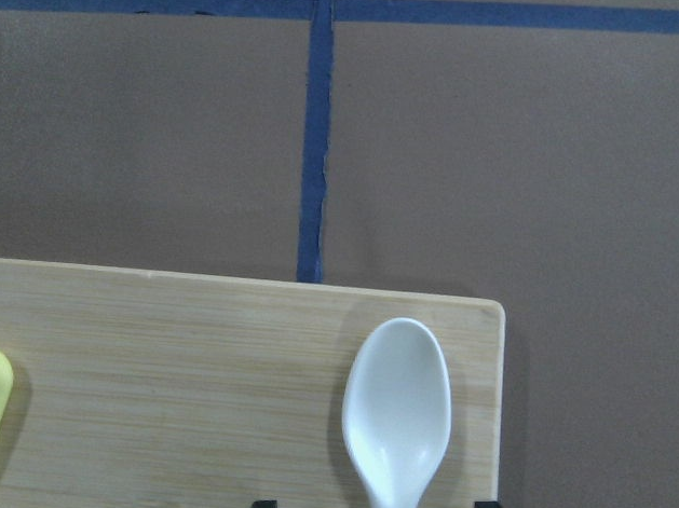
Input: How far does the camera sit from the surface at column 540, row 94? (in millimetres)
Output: I'd estimate 192 millimetres.
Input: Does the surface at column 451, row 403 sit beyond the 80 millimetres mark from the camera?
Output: Yes
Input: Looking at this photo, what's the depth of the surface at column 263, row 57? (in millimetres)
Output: Maybe 196 millimetres.
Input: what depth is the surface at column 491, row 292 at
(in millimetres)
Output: 184 millimetres, roughly.
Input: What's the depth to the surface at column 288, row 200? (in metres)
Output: Estimated at 0.189 metres.
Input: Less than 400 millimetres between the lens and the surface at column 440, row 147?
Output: Yes
